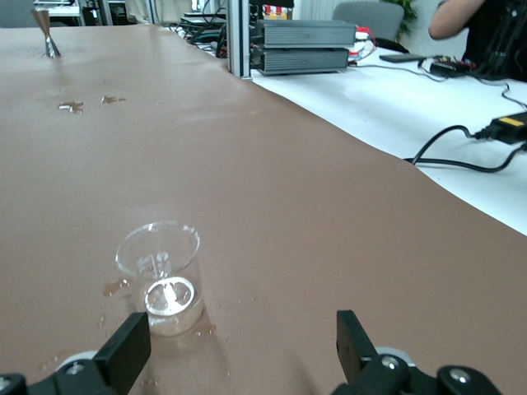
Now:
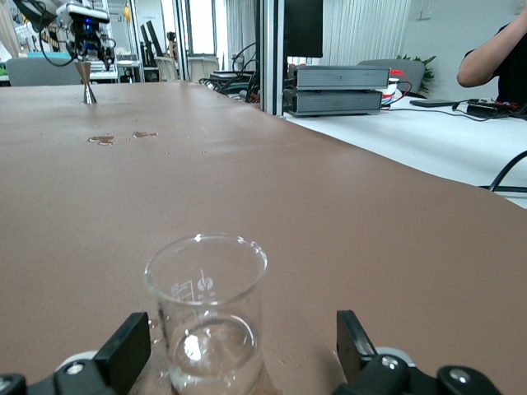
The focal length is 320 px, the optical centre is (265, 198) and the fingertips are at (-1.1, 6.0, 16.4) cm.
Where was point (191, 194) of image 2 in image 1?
[159, 169]
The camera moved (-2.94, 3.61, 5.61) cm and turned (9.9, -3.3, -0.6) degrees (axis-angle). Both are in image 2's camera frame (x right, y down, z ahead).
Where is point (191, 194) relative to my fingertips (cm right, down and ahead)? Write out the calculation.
Match in image 1: (159, 169)
Lens distortion: small
Without the rotation = (159, 169) rotated by (-9.9, 3.3, 0.6) degrees = (179, 223)
Disparity in y = 223 − 194 = 29 px
Pixels from centre = 223 − 198 = 25 px
Depth = (focal length × move down − pixels from centre × move ahead) ÷ disparity = (320 × 3.61 − 25 × 5.61) ÷ 29 = (1155.2 − 140.25) ÷ 29 = 1014.95 ÷ 29 = 35.0 cm
Right of the camera = (x − centre x) × depth ÷ focal length = (191 − 265) × 35.0 ÷ 320 = -8.1 cm
Down from the camera = (y − centre y) × depth ÷ focal length = (194 − 198) × 35.0 ÷ 320 = -0.4 cm
Offset = (right, down, depth) − fingertips = (-8.1, -0.4, 35.0) − (-1.1, 6.0, 16.4) = (-7.0, -6.4, 18.6) cm
Between the fingers? no
